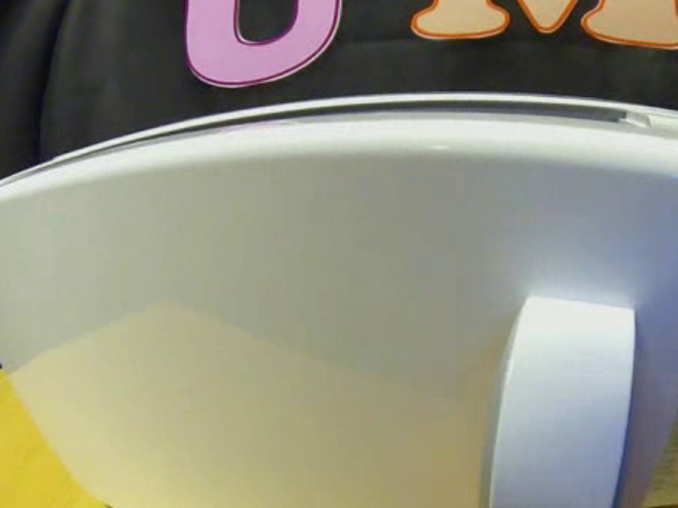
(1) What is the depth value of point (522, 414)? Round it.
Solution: Approx. 3 in
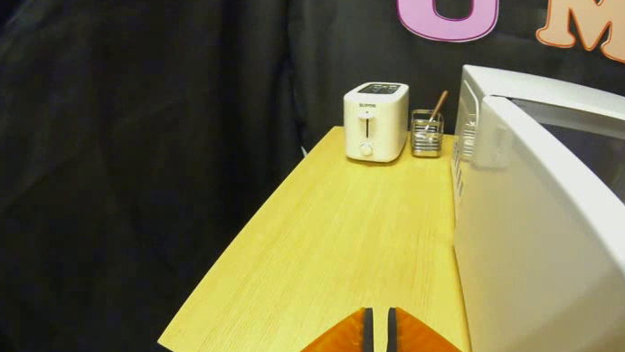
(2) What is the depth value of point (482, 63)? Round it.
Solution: Approx. 24 in
